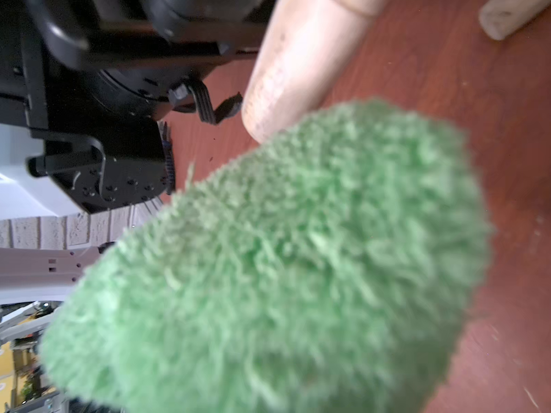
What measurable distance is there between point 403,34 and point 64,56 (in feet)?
0.715

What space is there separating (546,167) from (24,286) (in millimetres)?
505

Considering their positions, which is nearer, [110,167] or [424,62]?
[110,167]

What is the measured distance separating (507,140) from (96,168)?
0.261 meters

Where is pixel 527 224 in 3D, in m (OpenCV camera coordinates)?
(0.156, 0.010, 0.137)

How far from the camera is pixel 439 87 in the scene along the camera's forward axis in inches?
6.49

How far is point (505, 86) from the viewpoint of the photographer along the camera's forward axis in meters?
0.141

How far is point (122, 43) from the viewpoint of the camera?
0.220ft

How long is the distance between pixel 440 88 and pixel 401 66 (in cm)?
3.7

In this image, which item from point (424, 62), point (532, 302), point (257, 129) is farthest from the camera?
point (424, 62)

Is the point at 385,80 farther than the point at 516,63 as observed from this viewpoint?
Yes

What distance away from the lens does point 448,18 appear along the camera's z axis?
159 millimetres

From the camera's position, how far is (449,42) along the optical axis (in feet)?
0.524

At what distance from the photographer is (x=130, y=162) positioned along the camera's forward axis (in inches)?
5.83

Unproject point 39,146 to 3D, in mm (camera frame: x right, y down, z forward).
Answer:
(-130, -31, 133)

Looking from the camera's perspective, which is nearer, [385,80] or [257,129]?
[257,129]

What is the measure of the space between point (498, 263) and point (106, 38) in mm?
224

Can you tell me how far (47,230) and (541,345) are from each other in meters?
0.841

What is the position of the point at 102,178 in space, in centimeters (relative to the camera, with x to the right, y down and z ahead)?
(-10.9, -1.7, 15.1)

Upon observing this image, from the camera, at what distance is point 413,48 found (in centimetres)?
17.6

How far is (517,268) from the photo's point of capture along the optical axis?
0.462 feet

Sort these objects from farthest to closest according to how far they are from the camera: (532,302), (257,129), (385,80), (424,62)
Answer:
(385,80) → (424,62) → (532,302) → (257,129)

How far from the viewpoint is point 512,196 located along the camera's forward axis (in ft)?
0.463
